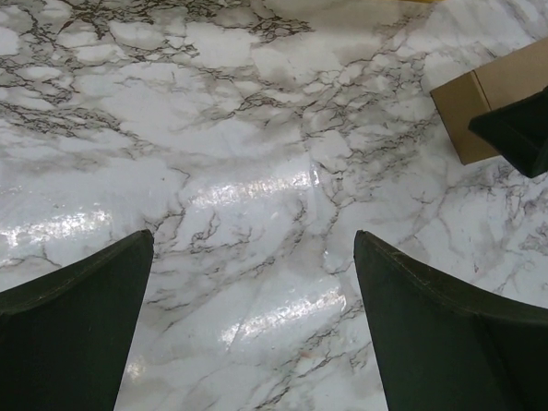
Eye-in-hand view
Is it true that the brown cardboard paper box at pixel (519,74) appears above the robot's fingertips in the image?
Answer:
yes
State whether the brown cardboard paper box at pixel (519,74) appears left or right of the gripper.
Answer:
right
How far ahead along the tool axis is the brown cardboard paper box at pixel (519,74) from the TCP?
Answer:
0.261 meters
